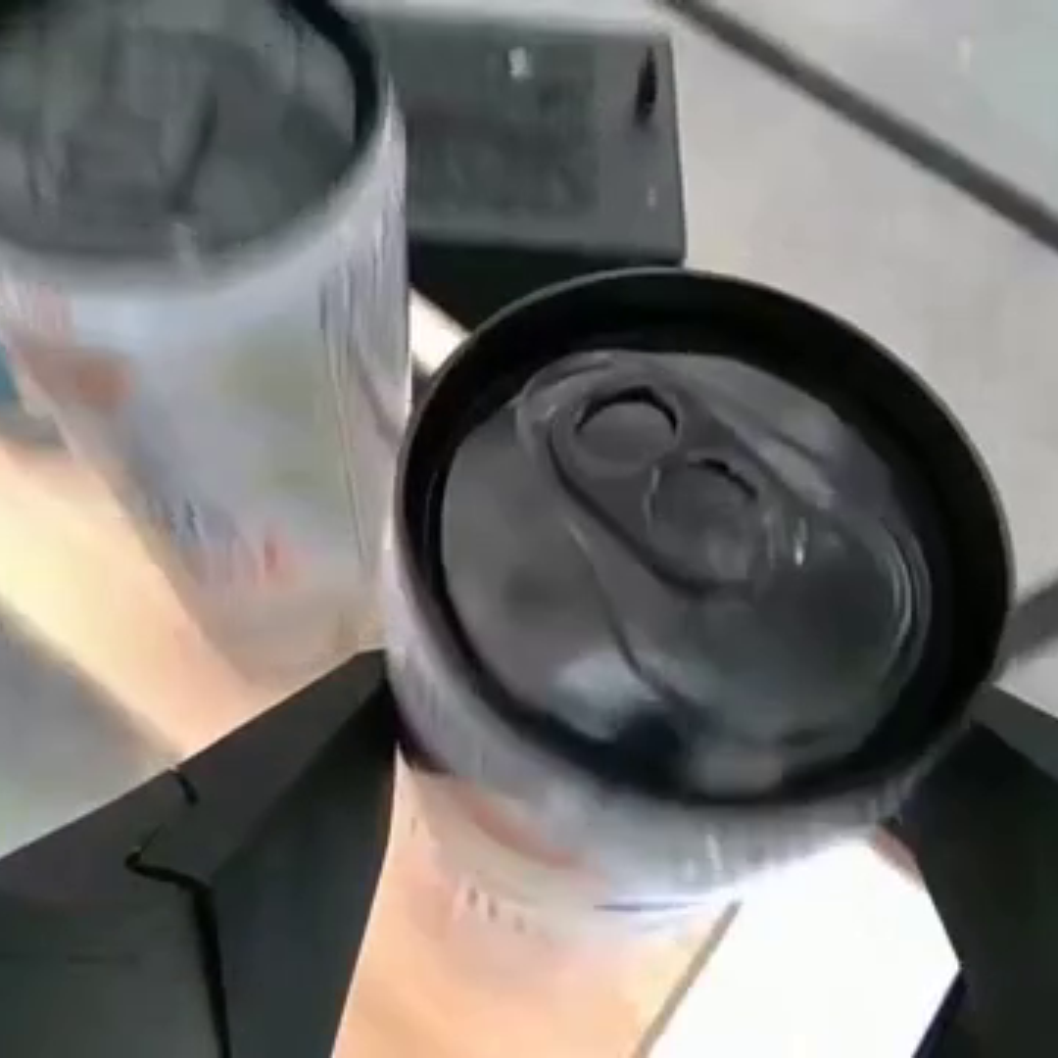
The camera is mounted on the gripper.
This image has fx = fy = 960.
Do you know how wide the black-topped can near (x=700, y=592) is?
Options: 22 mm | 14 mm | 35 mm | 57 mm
57 mm
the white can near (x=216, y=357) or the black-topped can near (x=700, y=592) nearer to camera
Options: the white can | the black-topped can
the black-topped can
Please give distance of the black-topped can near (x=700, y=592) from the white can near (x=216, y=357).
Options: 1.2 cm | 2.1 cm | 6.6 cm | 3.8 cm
6.6 cm
